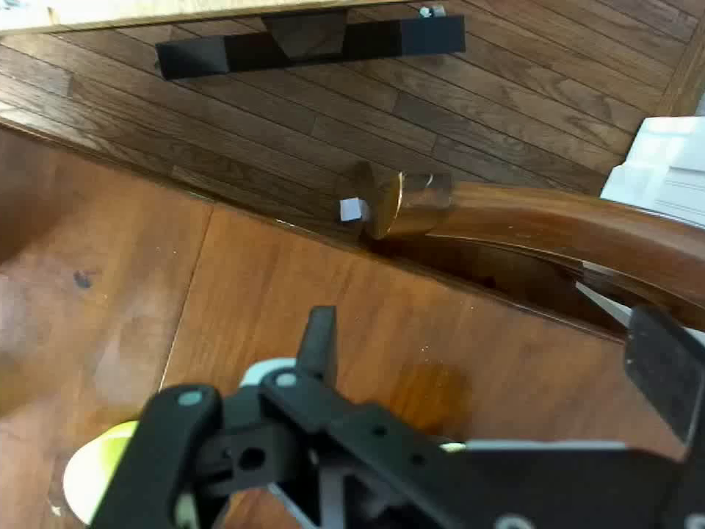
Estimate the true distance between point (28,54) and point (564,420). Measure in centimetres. 129.8cm
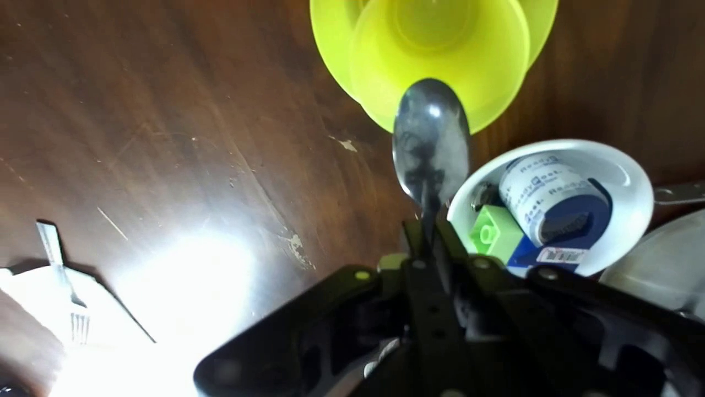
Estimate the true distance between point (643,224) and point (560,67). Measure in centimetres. 12.7cm
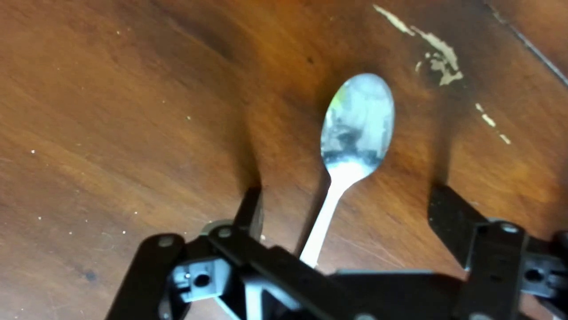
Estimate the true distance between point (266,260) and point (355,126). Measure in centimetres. 7.5cm
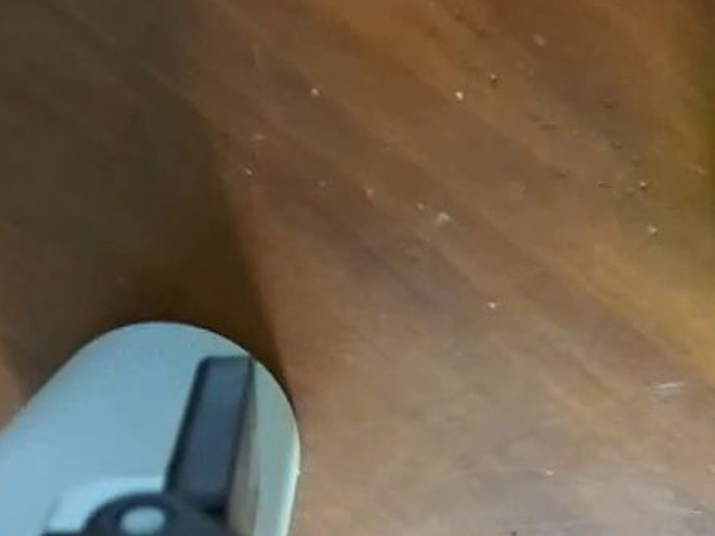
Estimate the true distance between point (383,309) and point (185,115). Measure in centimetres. 7.2cm
